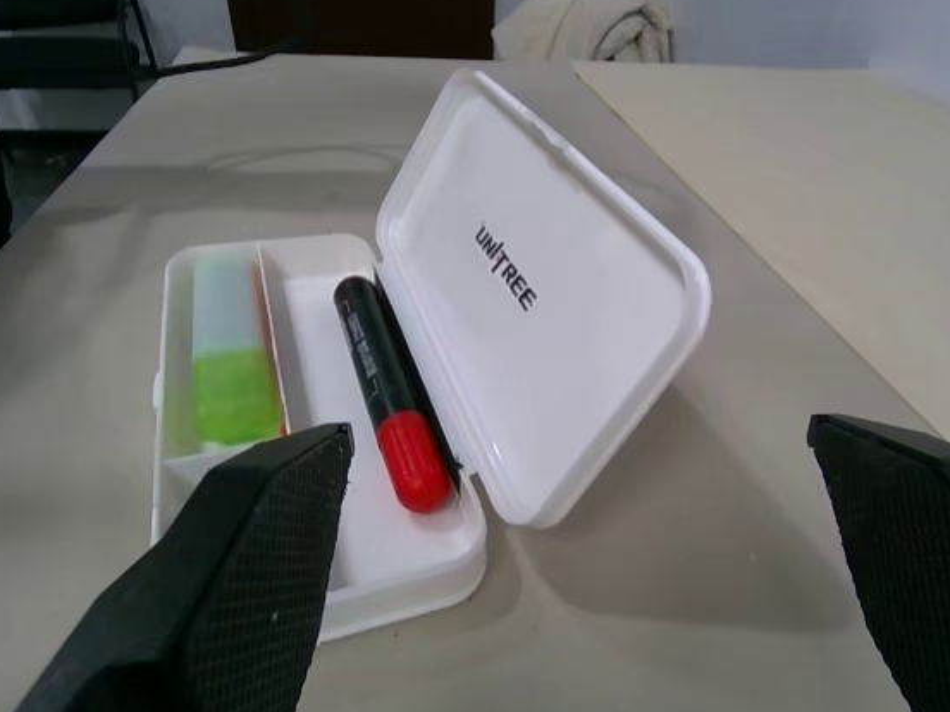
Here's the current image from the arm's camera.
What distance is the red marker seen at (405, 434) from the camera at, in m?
0.225 metres

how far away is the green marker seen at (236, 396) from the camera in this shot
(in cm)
23.1 centimetres

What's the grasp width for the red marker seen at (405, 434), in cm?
1.7 centimetres

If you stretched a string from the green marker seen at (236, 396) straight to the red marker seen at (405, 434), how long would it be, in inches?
2.4 inches

